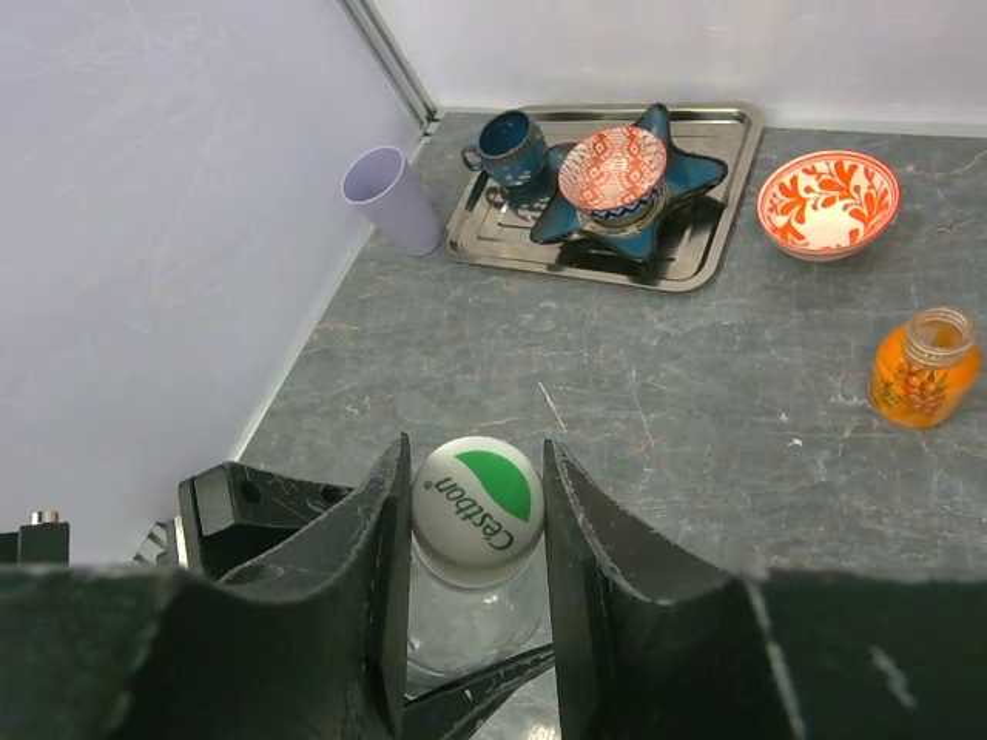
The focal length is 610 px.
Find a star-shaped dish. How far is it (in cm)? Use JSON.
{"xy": [694, 176], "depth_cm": 64.3}
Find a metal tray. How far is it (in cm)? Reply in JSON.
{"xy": [488, 232], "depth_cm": 77.4}
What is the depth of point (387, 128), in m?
0.935
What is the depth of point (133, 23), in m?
0.618
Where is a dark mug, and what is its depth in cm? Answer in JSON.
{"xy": [512, 150], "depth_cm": 73.4}
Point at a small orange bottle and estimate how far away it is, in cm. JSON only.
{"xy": [927, 363], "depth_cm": 41.9}
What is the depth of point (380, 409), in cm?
71.8
